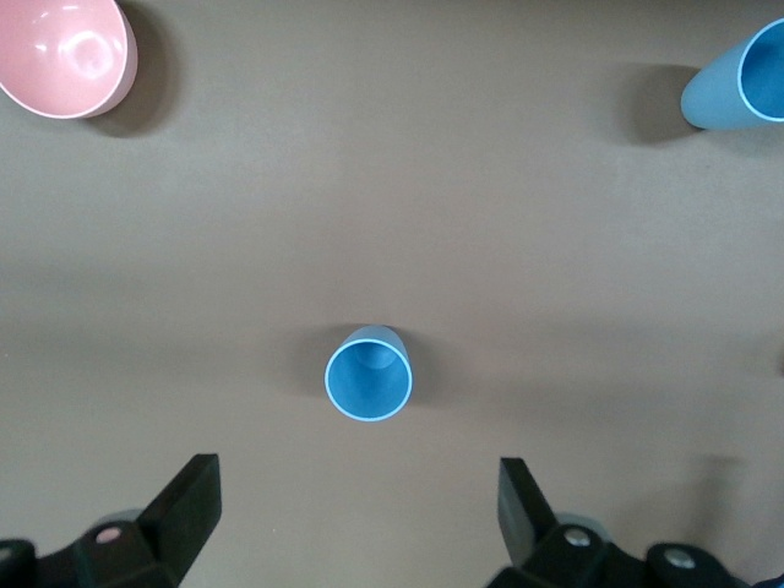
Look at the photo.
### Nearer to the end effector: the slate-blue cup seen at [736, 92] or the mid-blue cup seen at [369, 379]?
the mid-blue cup

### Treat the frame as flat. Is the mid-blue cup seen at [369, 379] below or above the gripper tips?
above

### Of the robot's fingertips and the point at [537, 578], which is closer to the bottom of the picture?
the point at [537, 578]

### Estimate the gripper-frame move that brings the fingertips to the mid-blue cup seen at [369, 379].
left 1.4 cm, down 7.0 cm and forward 34.3 cm

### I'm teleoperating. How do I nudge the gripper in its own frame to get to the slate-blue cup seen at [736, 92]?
right 29.1 cm, up 19.9 cm and forward 24.0 cm

